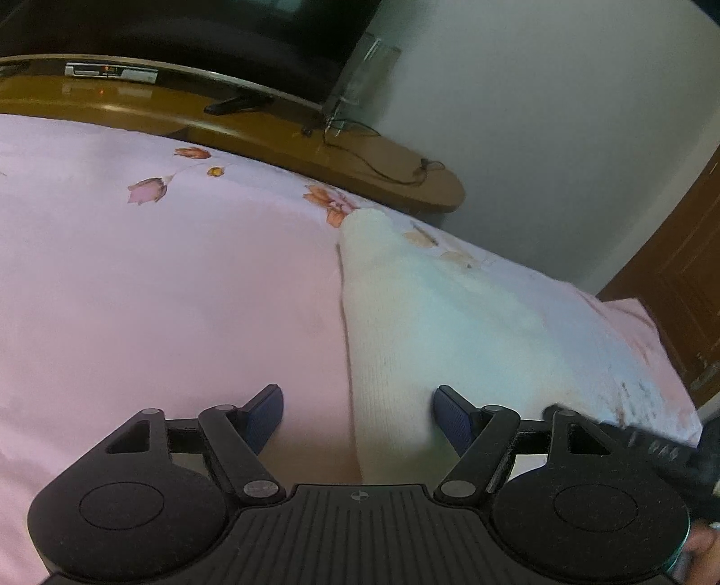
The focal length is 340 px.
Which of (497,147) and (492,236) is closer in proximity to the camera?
(497,147)

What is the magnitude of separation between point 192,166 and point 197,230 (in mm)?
94

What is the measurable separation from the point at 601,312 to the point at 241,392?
2.405 ft

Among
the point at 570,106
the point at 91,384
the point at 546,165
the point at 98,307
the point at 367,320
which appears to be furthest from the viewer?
the point at 546,165

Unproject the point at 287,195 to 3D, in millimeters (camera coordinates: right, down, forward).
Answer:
(-64, -106, 292)

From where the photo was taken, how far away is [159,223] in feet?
0.634

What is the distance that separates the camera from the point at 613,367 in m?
0.436

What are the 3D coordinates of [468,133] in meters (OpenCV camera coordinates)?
(0.371, -0.599, 0.984)

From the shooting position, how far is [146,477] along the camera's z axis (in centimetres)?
5.6

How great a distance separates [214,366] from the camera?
153mm

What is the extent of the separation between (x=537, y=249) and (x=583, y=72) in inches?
33.67

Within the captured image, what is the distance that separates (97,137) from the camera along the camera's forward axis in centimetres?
21.7

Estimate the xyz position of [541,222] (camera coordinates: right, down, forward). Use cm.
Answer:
(80.4, -39.1, 129.2)

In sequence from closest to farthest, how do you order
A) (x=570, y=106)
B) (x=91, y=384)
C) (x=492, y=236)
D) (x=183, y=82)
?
(x=91, y=384), (x=183, y=82), (x=570, y=106), (x=492, y=236)

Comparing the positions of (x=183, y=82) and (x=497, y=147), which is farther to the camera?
(x=497, y=147)

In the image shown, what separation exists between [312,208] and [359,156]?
496 millimetres

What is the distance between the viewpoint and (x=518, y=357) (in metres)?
0.222

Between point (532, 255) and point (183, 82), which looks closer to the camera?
point (183, 82)

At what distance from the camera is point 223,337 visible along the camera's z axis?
0.546 ft

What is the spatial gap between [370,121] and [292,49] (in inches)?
16.79

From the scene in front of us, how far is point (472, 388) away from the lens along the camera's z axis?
17.6 cm

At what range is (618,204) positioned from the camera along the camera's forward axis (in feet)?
4.062

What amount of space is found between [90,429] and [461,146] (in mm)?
1197
